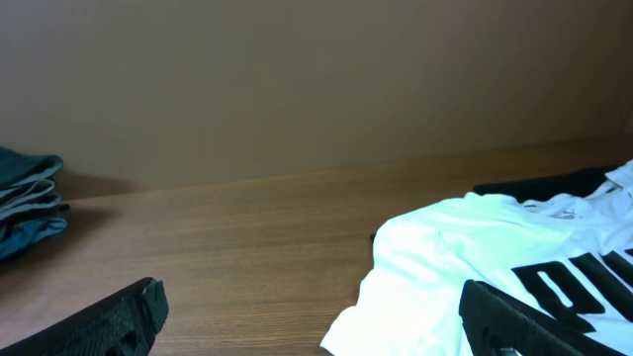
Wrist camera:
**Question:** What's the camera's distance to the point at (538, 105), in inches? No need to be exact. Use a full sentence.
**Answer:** From the viewpoint of this photo, the point at (538, 105) is 22 in away.

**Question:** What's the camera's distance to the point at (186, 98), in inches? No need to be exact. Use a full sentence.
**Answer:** From the viewpoint of this photo, the point at (186, 98) is 22 in away.

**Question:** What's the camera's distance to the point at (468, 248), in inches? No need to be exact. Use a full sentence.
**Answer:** From the viewpoint of this photo, the point at (468, 248) is 14 in away.

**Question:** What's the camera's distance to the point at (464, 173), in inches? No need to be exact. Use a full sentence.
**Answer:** From the viewpoint of this photo, the point at (464, 173) is 21 in away.

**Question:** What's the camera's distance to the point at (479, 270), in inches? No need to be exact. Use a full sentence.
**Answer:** From the viewpoint of this photo, the point at (479, 270) is 13 in away.

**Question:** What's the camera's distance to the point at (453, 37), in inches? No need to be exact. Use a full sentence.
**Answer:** From the viewpoint of this photo, the point at (453, 37) is 20 in away.

